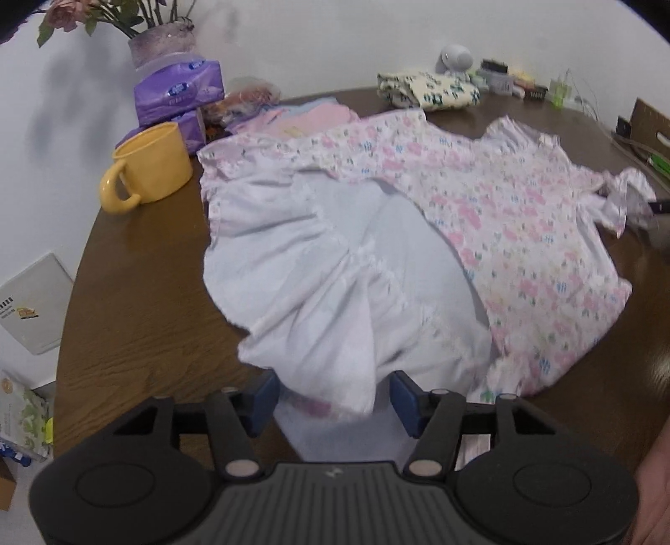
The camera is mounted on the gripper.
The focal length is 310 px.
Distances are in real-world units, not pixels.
The spot at (x=327, y=209) lies at a distance from the spot at (x=374, y=72) of about 61.5 centimetres.
The z-distance from the camera to the spot at (x=231, y=255) is 24.0 centimetres.
The distance from the spot at (x=408, y=99) to the spot at (x=231, y=255) is 44.0 centimetres.
The estimated distance from the spot at (x=133, y=107) to the spot at (x=576, y=304) is 81.5 centimetres.
Along the camera's viewing axis, the spot at (x=576, y=304) is 19.9 centimetres out.
